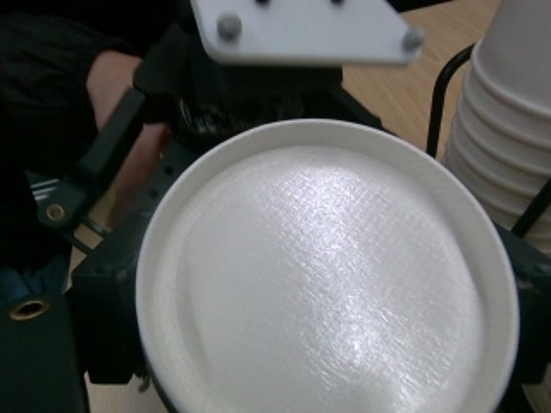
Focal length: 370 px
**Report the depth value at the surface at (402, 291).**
The z-distance from the camera to the surface at (402, 291) is 7.7 cm.

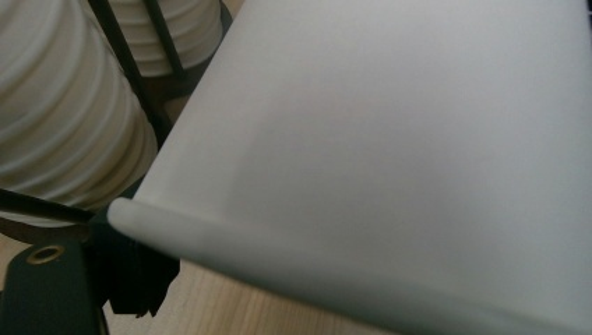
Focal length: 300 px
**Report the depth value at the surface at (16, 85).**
The z-distance from the camera to the surface at (16, 85) is 8.0 cm.

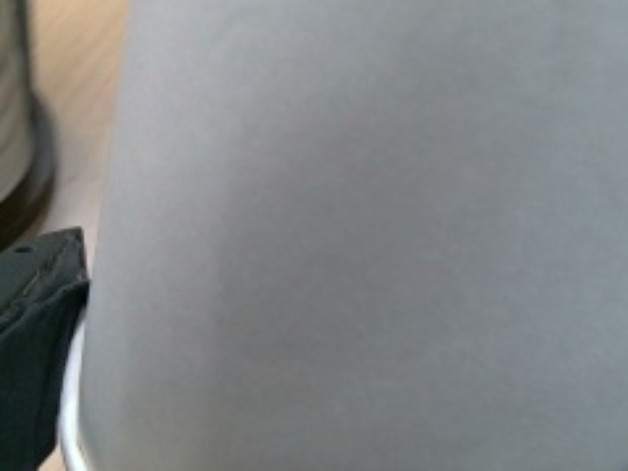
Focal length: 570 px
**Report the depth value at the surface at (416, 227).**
The z-distance from the camera to the surface at (416, 227) is 4.5 cm.

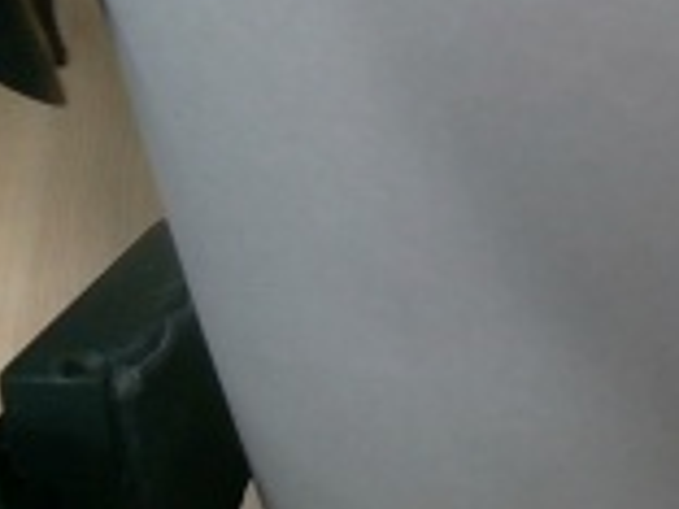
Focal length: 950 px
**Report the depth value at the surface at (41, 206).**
The z-distance from the camera to the surface at (41, 206) is 28.1 cm.

